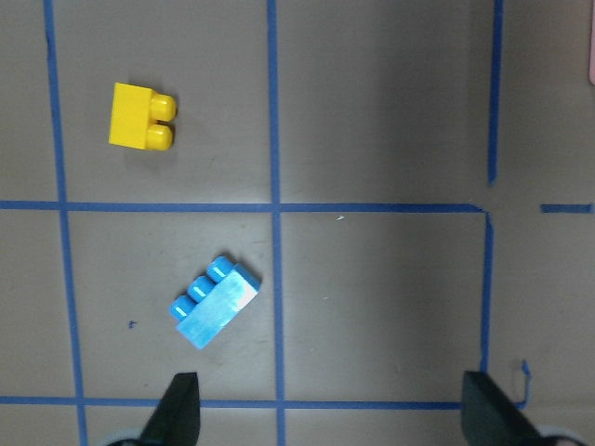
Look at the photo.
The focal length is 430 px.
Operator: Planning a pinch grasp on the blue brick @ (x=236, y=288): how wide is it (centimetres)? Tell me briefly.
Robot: Somewhere near 5.8 cm.
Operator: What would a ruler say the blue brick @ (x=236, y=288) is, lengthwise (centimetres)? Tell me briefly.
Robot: About 9.9 cm, I think.
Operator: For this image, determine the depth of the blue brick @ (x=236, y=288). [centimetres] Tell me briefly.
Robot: The blue brick @ (x=236, y=288) sits about 46.8 cm away.
